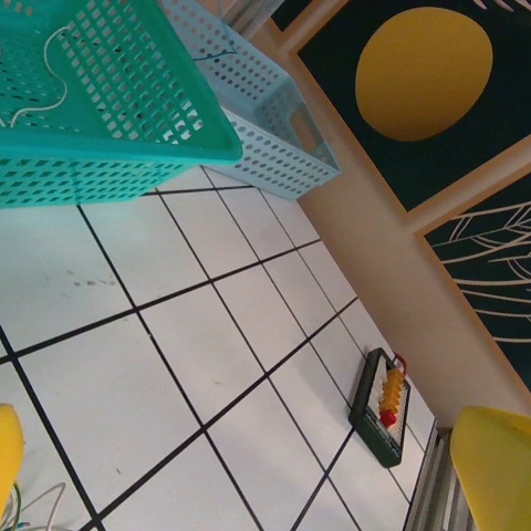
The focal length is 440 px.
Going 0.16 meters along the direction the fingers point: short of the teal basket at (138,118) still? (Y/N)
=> Y.
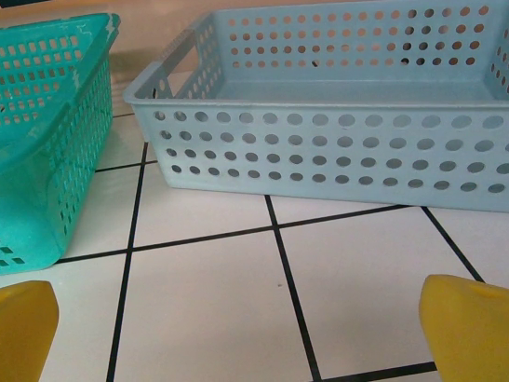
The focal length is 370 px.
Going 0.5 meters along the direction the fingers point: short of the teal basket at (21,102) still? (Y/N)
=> N.
